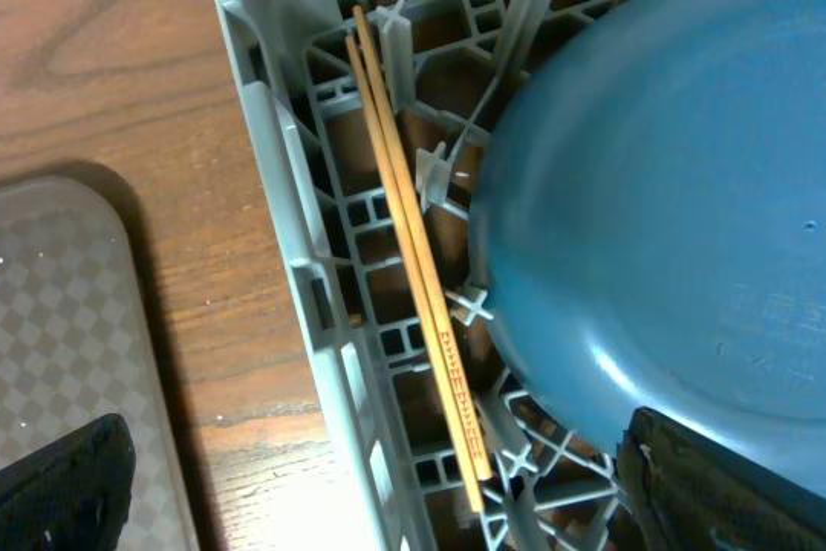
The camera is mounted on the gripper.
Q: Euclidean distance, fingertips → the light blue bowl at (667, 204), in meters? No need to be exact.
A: 0.13
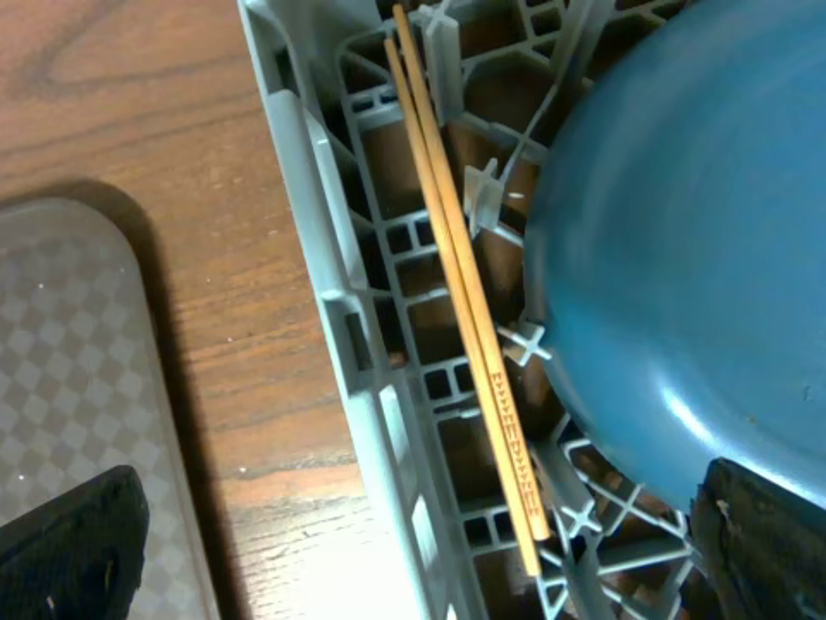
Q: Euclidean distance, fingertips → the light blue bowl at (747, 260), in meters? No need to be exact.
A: 0.12
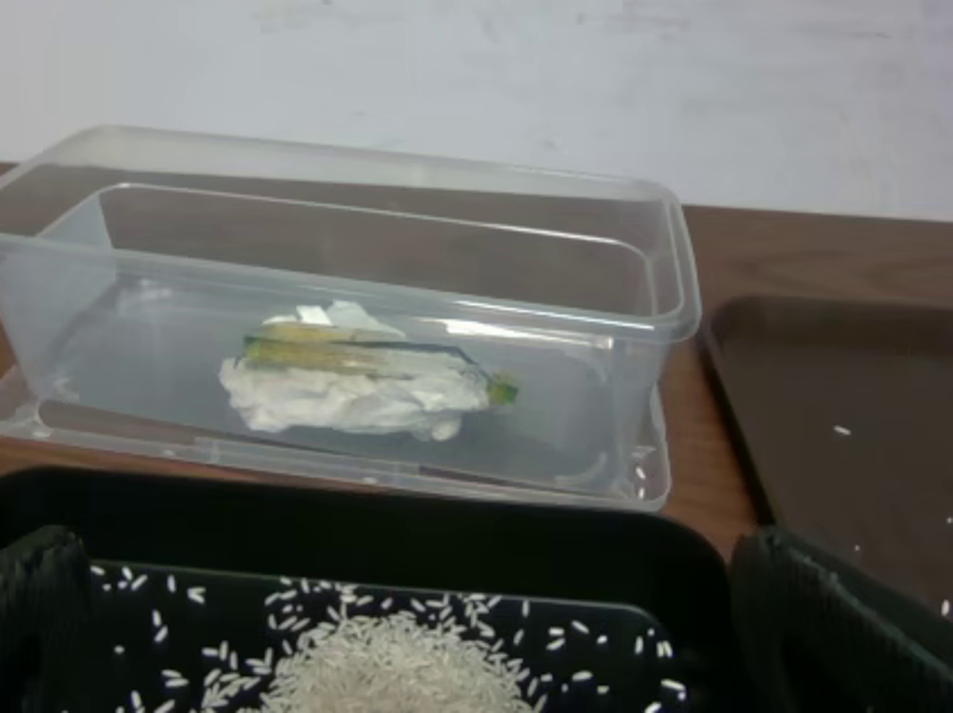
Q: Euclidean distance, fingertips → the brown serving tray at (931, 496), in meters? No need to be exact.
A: 0.33
